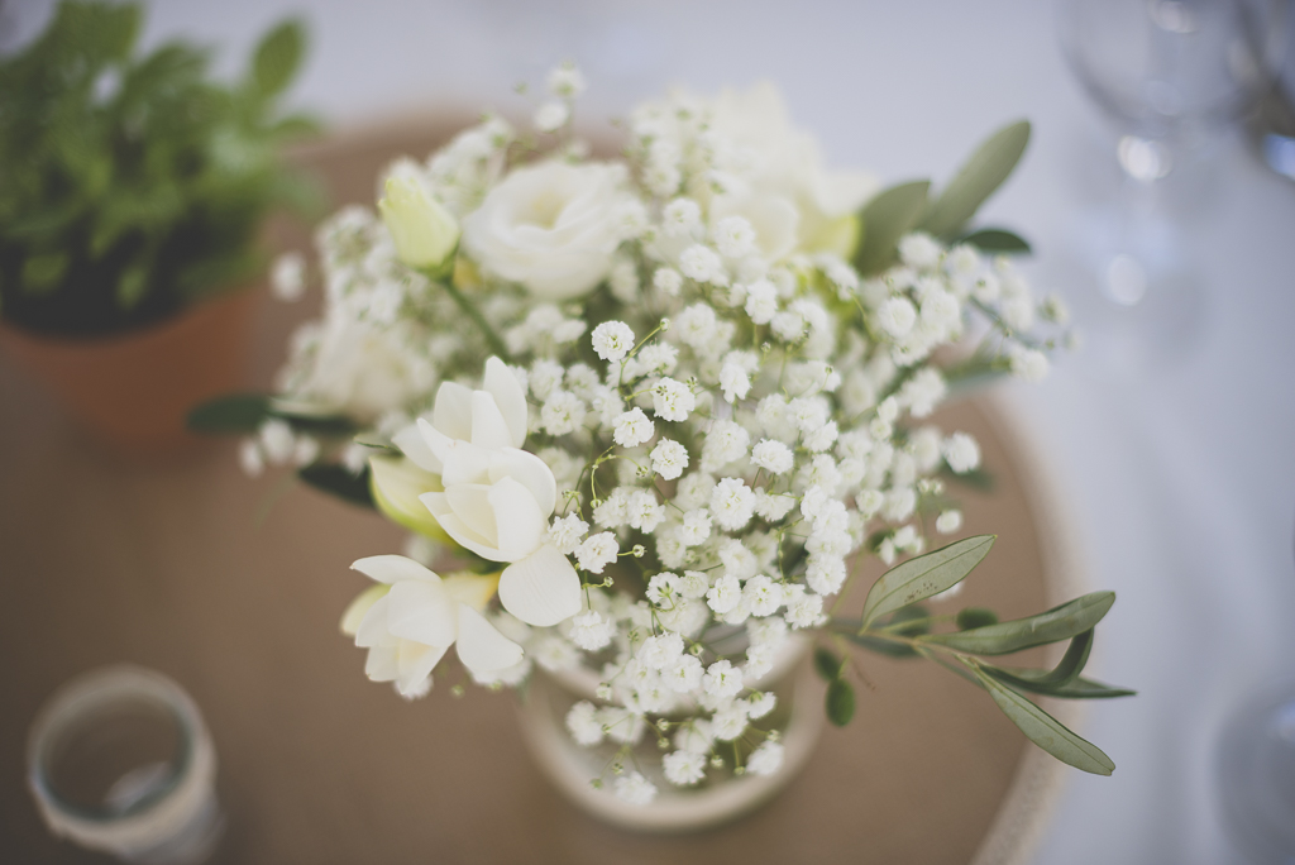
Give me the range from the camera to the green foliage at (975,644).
It's 10 inches away.
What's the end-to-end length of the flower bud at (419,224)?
That's around 1 inch.
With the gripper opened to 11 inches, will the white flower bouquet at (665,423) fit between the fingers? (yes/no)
Yes.
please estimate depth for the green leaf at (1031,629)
10 inches.
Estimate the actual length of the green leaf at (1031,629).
That's around 2 inches.
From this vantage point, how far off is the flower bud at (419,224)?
The camera is 10 inches from the flower bud at (419,224).
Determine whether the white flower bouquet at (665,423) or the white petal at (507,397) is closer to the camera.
Should be the white petal.
